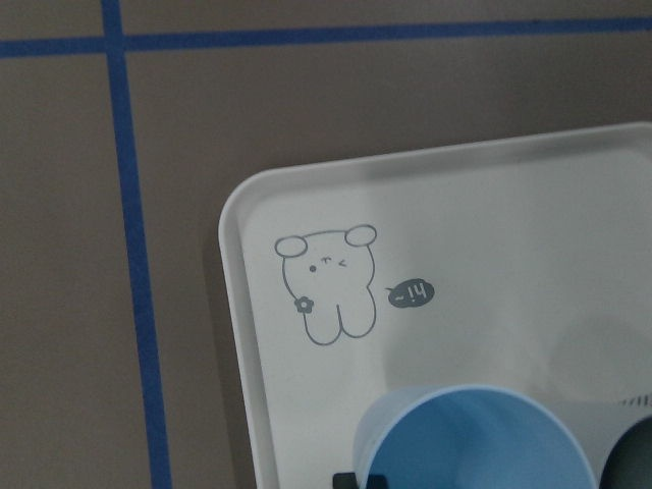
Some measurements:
Q1. What's the 3D distance the spot at (246, 284) to the spot at (327, 102)? Answer in meters. Leave out the unit.
A1. 0.119

Q2. Estimate depth: the spot at (114, 204). Answer in meters. Leave out the unit.
A2. 0.257

Q3. Could you estimate how far the spot at (32, 306) is from the camera? Answer in meters. Leave out the unit.
A3. 0.245

